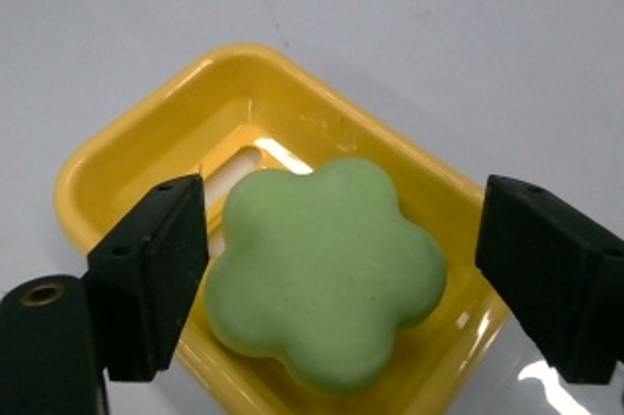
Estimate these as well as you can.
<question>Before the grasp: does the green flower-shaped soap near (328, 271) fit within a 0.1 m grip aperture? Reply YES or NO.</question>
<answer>YES</answer>
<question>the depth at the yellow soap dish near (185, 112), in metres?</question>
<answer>0.156</answer>
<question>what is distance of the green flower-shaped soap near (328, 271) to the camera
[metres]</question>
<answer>0.108</answer>
